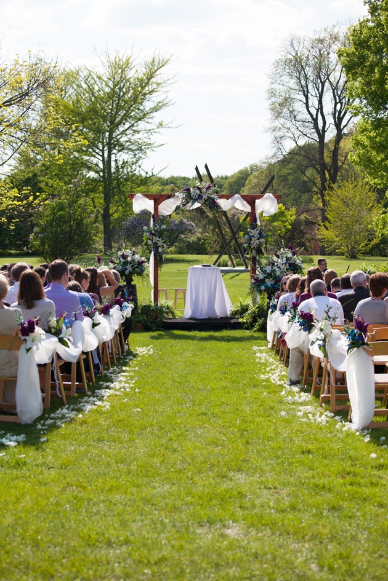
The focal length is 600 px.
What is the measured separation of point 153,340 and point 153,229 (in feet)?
11.6

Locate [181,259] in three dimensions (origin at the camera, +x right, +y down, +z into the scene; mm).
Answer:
(-778, -1995, 39000)

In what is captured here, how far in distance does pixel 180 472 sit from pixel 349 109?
20076mm

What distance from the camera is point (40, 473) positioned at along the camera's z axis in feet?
16.2

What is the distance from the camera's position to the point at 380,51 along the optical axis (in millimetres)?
20203

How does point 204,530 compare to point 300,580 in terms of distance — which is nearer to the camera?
point 300,580

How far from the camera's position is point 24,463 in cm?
518

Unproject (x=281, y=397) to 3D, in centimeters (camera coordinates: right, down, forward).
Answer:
(115, 140, 787)

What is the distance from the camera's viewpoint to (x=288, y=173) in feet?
199

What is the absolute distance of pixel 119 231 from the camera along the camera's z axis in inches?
2062

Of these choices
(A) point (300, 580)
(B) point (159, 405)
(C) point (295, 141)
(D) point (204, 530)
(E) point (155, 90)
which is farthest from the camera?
(C) point (295, 141)

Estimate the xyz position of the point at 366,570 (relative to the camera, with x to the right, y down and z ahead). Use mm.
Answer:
(973, 1579, 3391)

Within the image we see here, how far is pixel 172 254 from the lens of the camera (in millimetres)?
42750

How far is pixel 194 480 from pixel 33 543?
1.47 metres

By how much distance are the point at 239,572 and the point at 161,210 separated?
13.4m

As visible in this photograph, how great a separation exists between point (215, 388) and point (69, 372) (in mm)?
2176

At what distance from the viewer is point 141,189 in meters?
38.5

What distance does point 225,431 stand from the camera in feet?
20.4

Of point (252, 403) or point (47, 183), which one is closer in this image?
point (252, 403)

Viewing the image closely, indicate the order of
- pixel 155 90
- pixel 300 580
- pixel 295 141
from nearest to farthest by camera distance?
pixel 300 580 → pixel 155 90 → pixel 295 141

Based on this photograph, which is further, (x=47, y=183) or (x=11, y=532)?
(x=47, y=183)

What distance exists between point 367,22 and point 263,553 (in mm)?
21100

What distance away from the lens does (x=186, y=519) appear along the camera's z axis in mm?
4066
